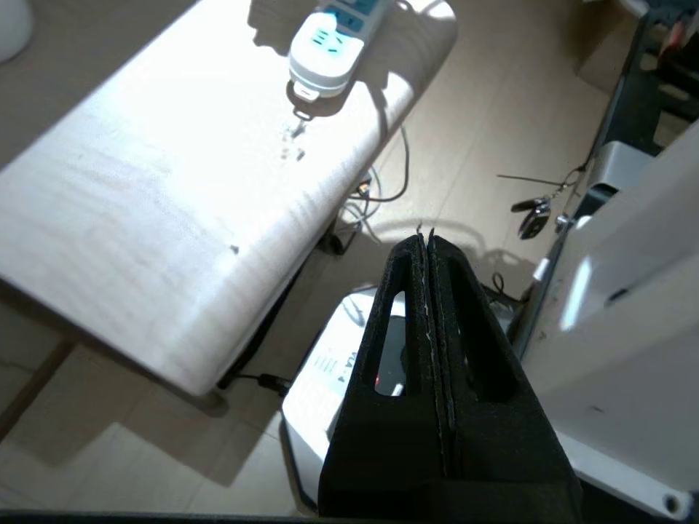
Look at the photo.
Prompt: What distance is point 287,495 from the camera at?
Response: Roughly 1.007 m.

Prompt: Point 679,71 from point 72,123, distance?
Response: Roughly 0.544 m.

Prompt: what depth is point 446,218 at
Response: Roughly 1.347 m.

